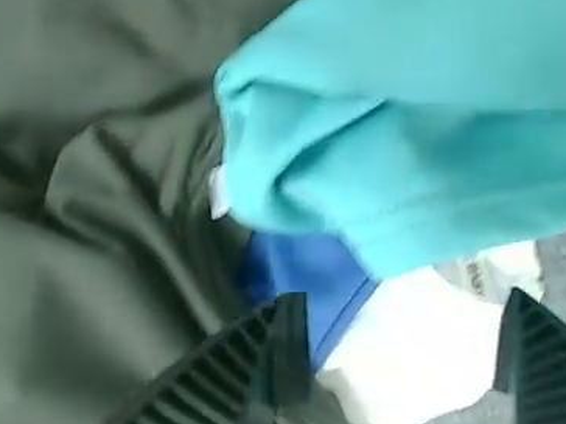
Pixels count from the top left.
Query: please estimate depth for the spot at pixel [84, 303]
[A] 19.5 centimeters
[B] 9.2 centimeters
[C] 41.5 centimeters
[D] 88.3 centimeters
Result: A
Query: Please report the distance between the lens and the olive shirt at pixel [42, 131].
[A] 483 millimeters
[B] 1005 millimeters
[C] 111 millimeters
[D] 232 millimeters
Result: D
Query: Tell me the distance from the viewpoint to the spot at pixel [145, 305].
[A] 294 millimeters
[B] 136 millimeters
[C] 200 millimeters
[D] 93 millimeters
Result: C
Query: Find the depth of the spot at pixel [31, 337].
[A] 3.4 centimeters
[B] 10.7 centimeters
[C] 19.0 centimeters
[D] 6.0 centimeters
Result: C
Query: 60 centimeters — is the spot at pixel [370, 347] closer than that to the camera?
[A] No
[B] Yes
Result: B
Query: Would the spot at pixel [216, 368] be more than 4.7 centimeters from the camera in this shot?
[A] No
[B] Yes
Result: B
